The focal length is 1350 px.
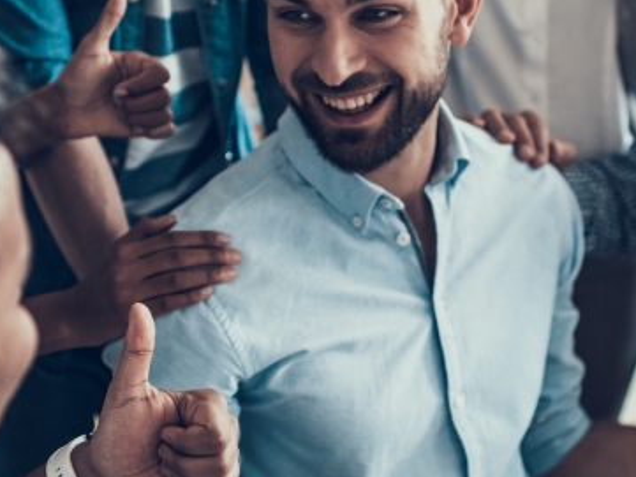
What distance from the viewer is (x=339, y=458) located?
1.39 meters

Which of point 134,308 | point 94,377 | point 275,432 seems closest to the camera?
point 134,308

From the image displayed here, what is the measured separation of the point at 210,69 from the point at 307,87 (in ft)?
1.18

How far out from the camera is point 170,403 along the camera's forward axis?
1161 mm

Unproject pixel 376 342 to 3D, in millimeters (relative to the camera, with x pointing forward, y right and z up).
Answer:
(1417, 61, -109)

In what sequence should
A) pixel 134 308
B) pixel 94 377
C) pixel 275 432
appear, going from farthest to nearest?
pixel 94 377 > pixel 275 432 > pixel 134 308

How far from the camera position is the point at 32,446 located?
180cm

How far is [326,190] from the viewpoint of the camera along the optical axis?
1.44 meters

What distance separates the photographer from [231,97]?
1795 millimetres

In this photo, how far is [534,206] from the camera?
63.5 inches

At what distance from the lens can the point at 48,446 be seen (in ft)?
5.92

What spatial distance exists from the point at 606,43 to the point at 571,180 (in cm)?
27

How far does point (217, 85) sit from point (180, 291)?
502 mm

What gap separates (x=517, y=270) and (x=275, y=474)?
37cm

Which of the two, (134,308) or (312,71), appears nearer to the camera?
(134,308)

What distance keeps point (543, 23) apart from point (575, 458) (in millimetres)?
692

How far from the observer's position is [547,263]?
1598 millimetres

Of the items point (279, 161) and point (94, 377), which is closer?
point (279, 161)

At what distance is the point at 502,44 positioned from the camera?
6.58 ft

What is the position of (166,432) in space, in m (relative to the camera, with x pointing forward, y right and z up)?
(1.15, -0.13, -0.16)

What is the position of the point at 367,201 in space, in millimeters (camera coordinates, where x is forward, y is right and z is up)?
(1437, 52, 39)

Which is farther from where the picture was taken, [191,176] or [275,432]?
[191,176]

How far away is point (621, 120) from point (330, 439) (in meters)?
0.88
